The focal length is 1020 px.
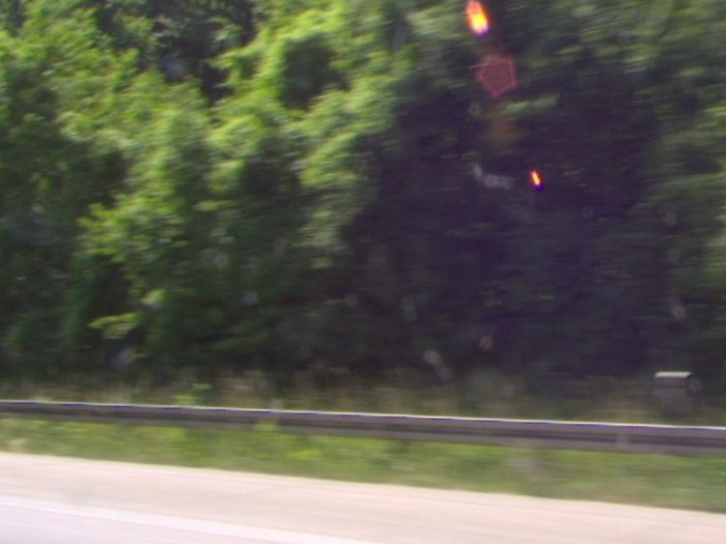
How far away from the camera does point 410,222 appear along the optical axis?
1798 centimetres

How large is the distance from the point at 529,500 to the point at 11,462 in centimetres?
871

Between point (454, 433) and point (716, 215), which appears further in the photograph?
point (716, 215)

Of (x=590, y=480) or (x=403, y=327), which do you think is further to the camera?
(x=403, y=327)

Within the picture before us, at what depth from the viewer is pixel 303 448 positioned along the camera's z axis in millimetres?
14072

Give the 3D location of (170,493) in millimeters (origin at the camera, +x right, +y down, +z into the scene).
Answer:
(-2100, 2409, 12072)

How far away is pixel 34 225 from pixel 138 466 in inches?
538

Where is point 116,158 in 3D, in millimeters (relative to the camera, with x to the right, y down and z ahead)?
(-5495, -2499, 25714)

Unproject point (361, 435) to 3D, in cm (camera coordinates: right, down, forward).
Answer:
(0, 202, 1328)

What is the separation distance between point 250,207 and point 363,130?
2.86 m

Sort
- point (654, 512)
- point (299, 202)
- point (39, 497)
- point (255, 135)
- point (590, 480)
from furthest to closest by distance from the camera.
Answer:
point (255, 135), point (299, 202), point (39, 497), point (590, 480), point (654, 512)

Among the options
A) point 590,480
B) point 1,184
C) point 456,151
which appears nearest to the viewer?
point 590,480

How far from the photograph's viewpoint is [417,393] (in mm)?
17587

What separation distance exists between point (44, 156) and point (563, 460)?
18306 mm

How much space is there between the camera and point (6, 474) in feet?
47.8

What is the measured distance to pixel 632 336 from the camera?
1529 cm

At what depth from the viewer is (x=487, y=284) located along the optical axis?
17.5 metres

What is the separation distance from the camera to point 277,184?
19.9 meters

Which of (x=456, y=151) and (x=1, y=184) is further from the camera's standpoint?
(x=1, y=184)

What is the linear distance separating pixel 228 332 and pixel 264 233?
186 cm

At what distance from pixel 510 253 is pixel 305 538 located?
8.55 meters

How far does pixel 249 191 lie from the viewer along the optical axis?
67.5 ft

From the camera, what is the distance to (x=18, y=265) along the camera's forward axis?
26.9 m
